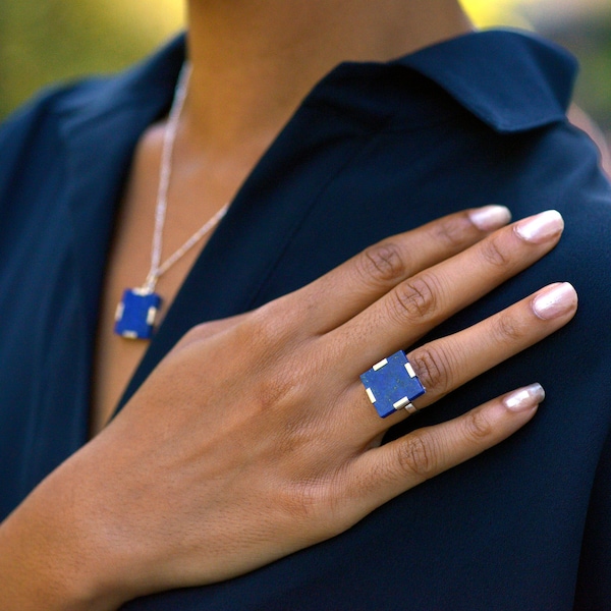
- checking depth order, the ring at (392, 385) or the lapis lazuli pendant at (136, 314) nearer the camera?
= ring
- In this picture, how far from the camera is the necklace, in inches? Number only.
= 18.2
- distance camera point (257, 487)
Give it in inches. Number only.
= 14.8
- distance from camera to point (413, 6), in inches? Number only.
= 17.0
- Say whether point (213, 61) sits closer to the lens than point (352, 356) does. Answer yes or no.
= no
